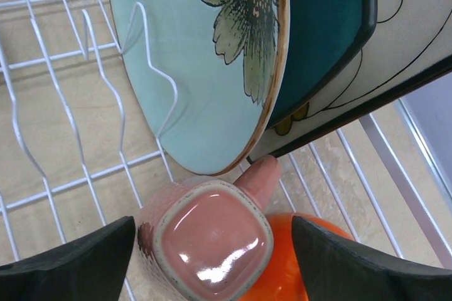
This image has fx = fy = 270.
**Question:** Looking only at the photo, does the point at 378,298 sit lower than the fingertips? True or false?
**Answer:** True.

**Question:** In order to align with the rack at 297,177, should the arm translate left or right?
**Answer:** Right.

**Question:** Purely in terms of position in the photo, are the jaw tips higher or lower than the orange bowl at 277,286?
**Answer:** In the photo, the jaw tips appear higher than the orange bowl at 277,286.

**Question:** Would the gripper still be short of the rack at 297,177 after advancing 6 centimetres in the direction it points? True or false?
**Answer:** True.

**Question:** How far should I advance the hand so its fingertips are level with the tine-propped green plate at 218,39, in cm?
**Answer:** Approximately 6.9 centimetres.

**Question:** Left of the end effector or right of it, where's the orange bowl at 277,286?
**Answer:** For the orange bowl at 277,286, it's right.

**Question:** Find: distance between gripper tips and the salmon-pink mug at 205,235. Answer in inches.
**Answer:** Distance is 1.1 inches.

